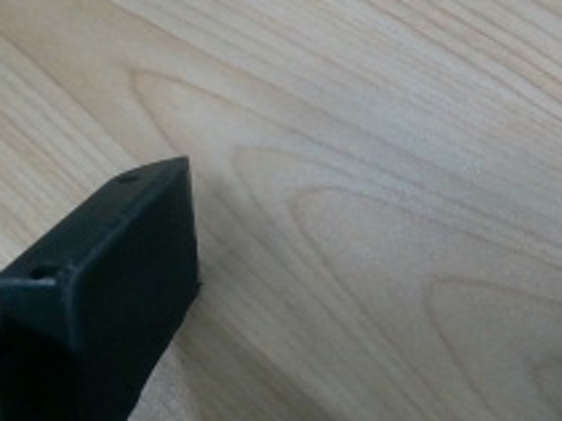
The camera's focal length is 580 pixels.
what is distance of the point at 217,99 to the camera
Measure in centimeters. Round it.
Roughly 12 centimeters.
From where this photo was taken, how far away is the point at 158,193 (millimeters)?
I'd estimate 81 millimeters.
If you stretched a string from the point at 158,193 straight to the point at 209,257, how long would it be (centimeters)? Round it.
Somewhere around 3 centimeters.
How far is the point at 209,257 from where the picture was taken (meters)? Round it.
Roughly 0.11 meters from the viewpoint.
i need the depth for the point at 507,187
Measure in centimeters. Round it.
Roughly 10 centimeters.
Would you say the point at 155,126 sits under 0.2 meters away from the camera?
yes
